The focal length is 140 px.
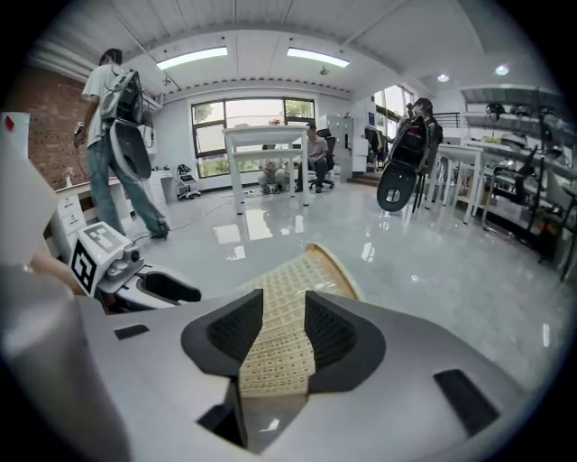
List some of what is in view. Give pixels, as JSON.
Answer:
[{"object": "backpack", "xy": [113, 100]}]

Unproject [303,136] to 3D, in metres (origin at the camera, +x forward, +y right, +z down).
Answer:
(1.154, 0.173, -0.859)

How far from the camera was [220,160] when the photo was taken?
3.421m

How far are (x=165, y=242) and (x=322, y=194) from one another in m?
1.966

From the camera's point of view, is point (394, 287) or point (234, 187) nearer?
point (394, 287)

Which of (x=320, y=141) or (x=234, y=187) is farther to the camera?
(x=320, y=141)

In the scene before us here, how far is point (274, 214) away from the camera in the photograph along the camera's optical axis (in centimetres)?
123.1

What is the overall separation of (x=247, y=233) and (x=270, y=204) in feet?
2.467

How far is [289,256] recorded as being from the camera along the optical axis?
0.631m

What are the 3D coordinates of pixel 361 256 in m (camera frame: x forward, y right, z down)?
(0.583, 0.359, 0.138)

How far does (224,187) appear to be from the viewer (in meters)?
3.490

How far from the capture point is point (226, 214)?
4.404 ft

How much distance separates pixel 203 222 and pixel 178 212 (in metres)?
0.894

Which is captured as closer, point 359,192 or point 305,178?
point 305,178

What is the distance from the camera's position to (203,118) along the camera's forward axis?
2839 mm

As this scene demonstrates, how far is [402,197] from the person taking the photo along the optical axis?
0.998m

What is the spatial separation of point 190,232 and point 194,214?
0.624 m

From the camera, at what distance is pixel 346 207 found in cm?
129.4
